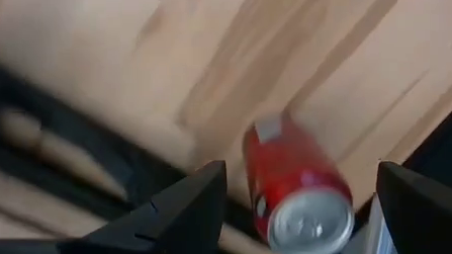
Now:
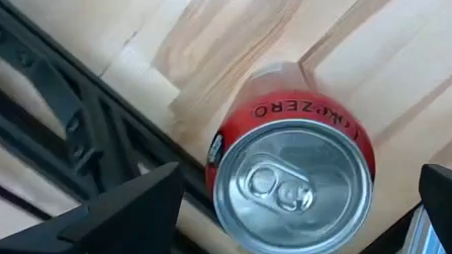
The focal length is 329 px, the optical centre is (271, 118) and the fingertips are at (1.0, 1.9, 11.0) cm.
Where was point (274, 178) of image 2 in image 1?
[300, 222]
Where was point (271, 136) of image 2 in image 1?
[297, 200]
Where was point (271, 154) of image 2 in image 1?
[297, 210]
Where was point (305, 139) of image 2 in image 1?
[315, 198]
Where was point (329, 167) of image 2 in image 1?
[327, 209]
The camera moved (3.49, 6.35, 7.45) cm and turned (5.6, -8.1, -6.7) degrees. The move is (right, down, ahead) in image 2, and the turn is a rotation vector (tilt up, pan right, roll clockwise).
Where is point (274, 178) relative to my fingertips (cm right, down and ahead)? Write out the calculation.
In image 1: (300, 222)
Lens distortion: small
Corrected for the turn = (300, 222) rotated by (-5.6, 8.1, 6.7) degrees = (335, 267)
Shift in y = 267 - 178 = 89 px
Pixels from centre = 267 - 118 = 149 px
Depth = (focal length * move down - pixels from centre * move ahead) / shift = (329 * 6.35 - 149 * 7.45) / 89 = (2089.15 - 1110.05) / 89 = 979.1 / 89 = 11.0 cm
Right of the camera = (x - centre x) * depth / focal length = (274 - 271) * 11.0 / 329 = 0.1 cm
Down from the camera = (y - centre y) * depth / focal length = (178 - 118) * 11.0 / 329 = 2.0 cm
From the fingertips = (right, down, depth) - fingertips = (0.1, 2.0, 11.0) - (1.0, 1.9, 11.0) = (-0.9, 0.1, 0.0) cm
Between the fingers? yes
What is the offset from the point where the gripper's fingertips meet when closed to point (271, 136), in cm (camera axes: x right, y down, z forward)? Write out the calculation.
In image 1: (297, 200)
Lens distortion: small
Corrected for the turn = (297, 200) rotated by (-5.6, 8.1, 6.7) degrees = (334, 243)
Shift in y = 243 - 136 = 107 px
Pixels from centre = 243 - 118 = 125 px
Depth = (focal length * move down - pixels from centre * move ahead) / shift = (329 * 6.35 - 125 * 7.45) / 107 = (2089.15 - 931.25) / 107 = 1157.9 / 107 = 10.8 cm
Right of the camera = (x - centre x) * depth / focal length = (271 - 271) * 10.8 / 329 = 0.0 cm
Down from the camera = (y - centre y) * depth / focal length = (136 - 118) * 10.8 / 329 = 0.6 cm
From the fingertips = (right, down, depth) - fingertips = (0.0, 0.6, 10.8) - (1.0, 1.9, 11.0) = (-1.0, -1.3, -0.2) cm
Between the fingers? maybe
